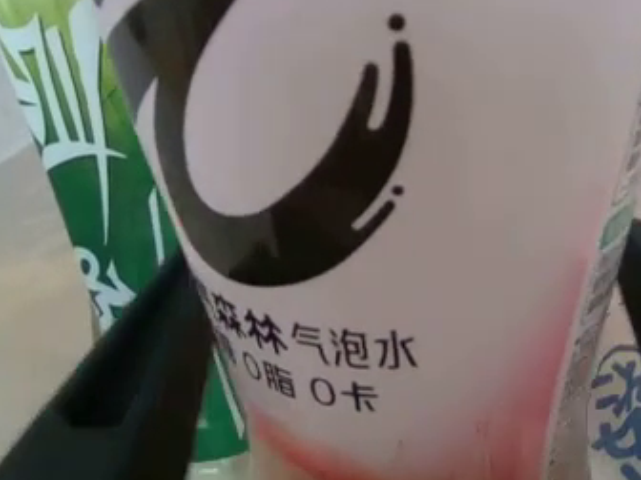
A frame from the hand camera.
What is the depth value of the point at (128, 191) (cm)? 13 cm
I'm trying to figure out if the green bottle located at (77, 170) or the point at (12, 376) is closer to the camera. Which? The green bottle located at (77, 170)
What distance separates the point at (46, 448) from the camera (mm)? 75 mm
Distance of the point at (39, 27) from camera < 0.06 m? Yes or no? No
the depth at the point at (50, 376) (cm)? 18 cm
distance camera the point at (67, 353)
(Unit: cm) 18 cm
